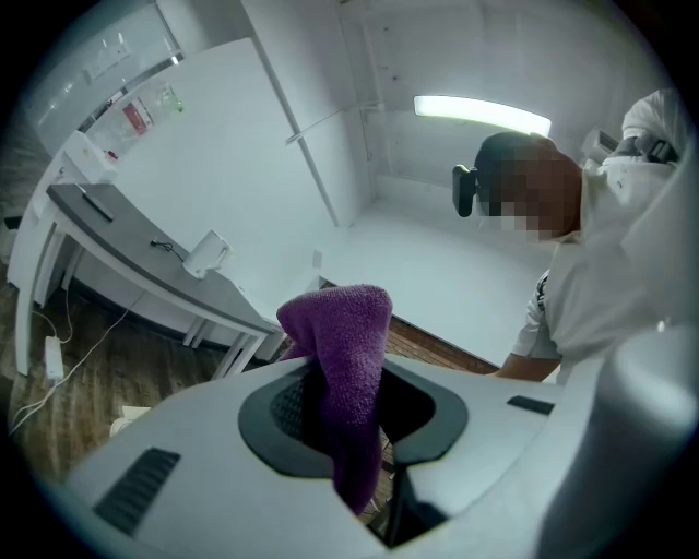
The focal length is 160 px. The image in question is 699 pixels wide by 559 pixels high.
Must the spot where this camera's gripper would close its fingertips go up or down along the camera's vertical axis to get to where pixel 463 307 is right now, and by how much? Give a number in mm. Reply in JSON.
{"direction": "down", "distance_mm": 303}

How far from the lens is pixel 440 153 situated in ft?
5.31

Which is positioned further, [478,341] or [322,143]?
[322,143]

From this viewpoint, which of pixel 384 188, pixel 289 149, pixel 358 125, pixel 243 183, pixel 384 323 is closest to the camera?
pixel 384 323

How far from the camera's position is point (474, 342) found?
4.300 ft

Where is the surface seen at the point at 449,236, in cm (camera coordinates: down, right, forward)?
(-48.4, 130.6, 195.3)

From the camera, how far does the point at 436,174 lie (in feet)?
6.11

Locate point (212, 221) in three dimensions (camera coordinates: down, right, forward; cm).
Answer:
(-40.1, -105.5, 102.2)

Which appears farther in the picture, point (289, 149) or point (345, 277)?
point (345, 277)

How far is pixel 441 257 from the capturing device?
72.63 inches

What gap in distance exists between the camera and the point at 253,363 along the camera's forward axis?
1.72 meters

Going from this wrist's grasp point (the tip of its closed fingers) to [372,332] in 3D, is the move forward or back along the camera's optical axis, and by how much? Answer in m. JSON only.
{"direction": "back", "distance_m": 0.025}

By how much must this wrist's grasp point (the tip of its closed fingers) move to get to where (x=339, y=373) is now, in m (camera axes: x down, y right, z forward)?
(-0.002, -0.013, -0.034)

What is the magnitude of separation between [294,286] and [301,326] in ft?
6.76

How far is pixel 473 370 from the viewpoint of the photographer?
1.27 m

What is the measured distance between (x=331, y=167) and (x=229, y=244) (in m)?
1.39

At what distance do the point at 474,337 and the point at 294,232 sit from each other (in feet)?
7.13

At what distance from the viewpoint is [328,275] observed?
217.8cm

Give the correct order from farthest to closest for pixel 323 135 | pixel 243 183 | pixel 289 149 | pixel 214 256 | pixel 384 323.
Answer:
pixel 323 135 → pixel 289 149 → pixel 243 183 → pixel 214 256 → pixel 384 323

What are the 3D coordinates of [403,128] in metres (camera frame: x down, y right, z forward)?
(-1.818, 0.671, 1.619)

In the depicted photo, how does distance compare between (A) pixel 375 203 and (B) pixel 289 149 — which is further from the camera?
(A) pixel 375 203

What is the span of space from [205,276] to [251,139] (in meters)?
1.11

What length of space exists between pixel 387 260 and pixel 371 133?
1787 mm

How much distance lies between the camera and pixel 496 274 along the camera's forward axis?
5.017ft

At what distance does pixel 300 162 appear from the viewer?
144.3 centimetres

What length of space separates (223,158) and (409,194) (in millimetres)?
2366

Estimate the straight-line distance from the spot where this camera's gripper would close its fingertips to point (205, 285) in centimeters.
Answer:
100.9
